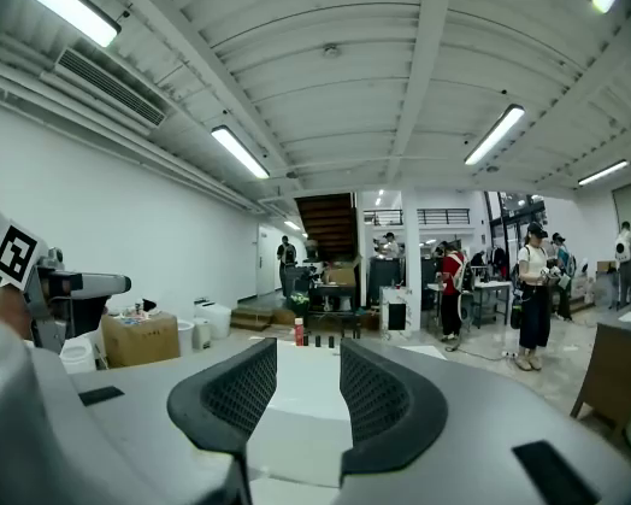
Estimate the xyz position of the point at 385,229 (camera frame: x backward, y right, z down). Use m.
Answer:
(-4.437, 1.781, -0.574)

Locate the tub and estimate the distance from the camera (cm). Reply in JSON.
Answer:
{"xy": [302, 416], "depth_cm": 62.1}

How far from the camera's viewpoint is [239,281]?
3.968 m

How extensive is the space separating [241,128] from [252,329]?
3.181 metres

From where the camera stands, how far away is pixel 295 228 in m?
5.180

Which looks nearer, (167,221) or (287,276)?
(167,221)

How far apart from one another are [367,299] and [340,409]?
2.840 metres

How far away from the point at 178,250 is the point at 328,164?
9.254ft

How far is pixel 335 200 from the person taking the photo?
3.980 metres

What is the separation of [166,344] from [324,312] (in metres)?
2.354

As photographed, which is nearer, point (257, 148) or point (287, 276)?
point (257, 148)

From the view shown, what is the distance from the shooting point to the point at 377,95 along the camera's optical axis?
1.482 meters

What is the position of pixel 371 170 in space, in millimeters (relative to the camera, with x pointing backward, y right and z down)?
(-3097, 1029, -1493)

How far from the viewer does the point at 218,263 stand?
3.338 m

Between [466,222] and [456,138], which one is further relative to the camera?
[466,222]

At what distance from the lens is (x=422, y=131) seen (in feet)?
6.454

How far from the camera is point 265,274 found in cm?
510.3

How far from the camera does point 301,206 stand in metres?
4.162
